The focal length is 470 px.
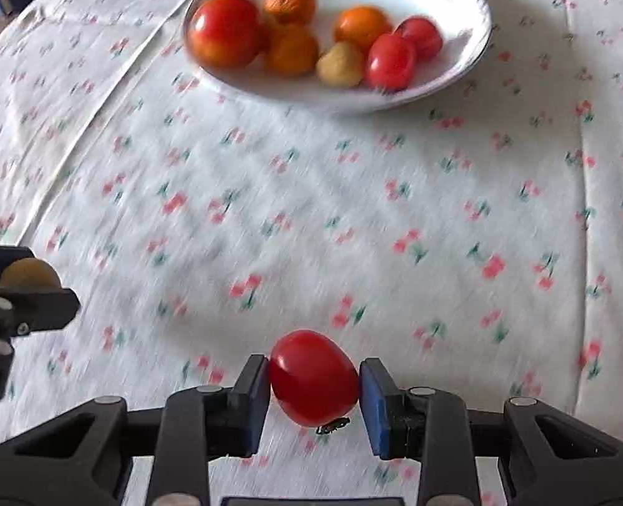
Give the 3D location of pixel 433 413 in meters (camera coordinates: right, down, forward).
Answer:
(0.024, 0.032, 0.086)

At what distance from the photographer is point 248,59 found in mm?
242

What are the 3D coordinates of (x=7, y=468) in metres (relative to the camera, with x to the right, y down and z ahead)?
(-0.048, 0.034, 0.056)

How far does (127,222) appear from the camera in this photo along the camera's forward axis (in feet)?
0.76

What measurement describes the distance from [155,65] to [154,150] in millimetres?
78

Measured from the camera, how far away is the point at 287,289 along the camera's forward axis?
20.8 centimetres

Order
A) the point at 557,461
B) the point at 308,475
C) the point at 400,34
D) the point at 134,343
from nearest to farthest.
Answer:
the point at 557,461 < the point at 308,475 < the point at 134,343 < the point at 400,34

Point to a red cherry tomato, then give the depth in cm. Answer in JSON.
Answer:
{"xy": [313, 377], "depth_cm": 13.4}

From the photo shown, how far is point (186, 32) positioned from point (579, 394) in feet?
0.92

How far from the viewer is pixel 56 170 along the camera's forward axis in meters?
0.25

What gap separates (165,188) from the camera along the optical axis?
238 millimetres

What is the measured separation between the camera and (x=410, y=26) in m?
0.24

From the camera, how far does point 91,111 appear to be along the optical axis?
0.886 ft

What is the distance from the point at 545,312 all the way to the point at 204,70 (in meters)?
0.21

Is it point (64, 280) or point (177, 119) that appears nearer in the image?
point (64, 280)

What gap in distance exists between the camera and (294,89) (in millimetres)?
248

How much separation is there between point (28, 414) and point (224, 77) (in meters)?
0.20

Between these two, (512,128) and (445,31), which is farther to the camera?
(445,31)
